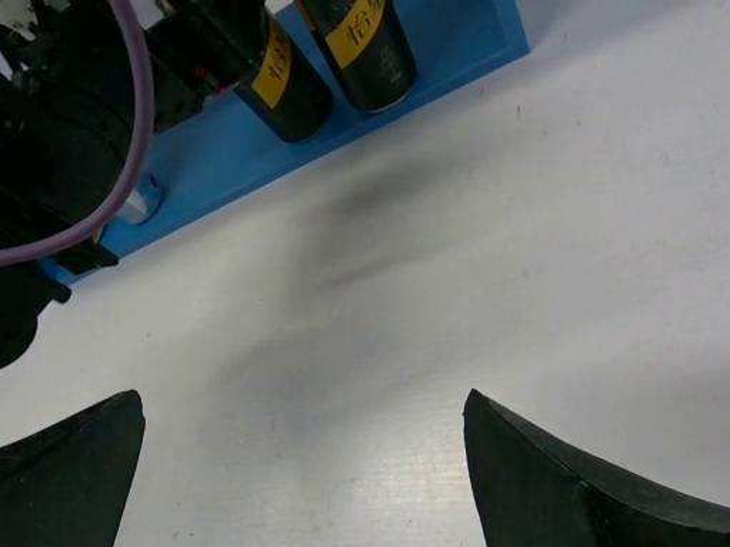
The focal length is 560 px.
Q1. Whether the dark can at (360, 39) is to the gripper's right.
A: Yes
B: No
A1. A

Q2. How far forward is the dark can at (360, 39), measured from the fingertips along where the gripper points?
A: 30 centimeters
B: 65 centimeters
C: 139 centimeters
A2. A

